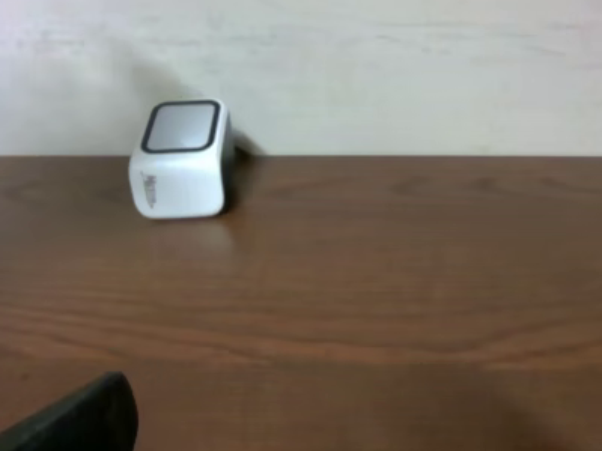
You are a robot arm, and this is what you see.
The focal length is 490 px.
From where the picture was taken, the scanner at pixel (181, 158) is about 18.7 in away.
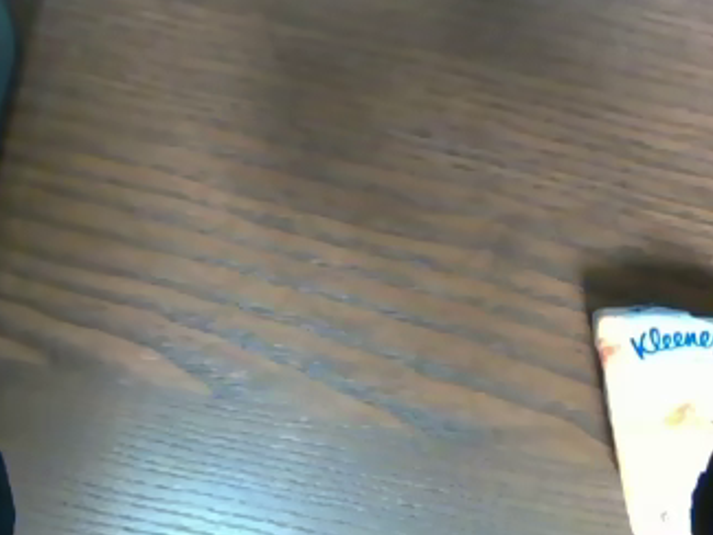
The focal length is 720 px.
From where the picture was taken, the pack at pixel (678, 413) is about 9.0 in away.
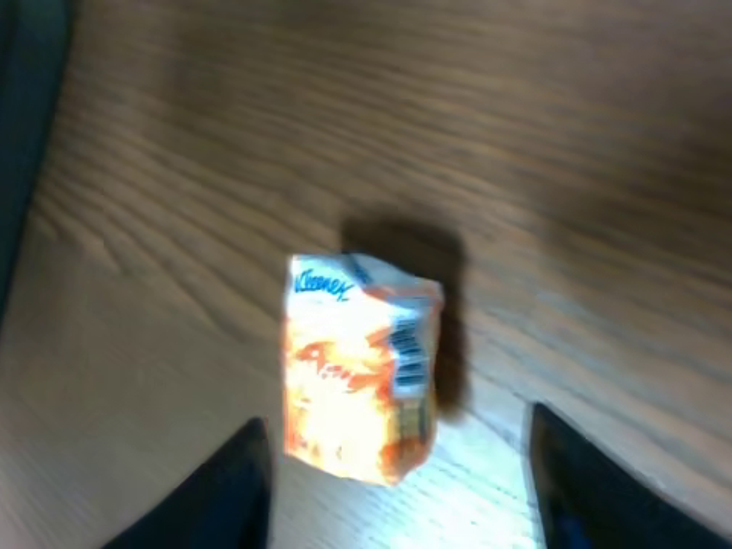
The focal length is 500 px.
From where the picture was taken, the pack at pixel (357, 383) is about 6.1 in away.
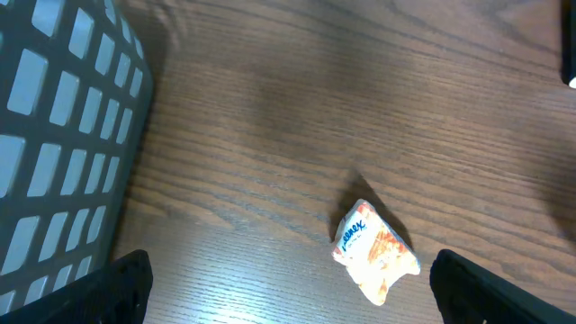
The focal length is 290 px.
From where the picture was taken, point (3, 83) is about 4.4 in away.
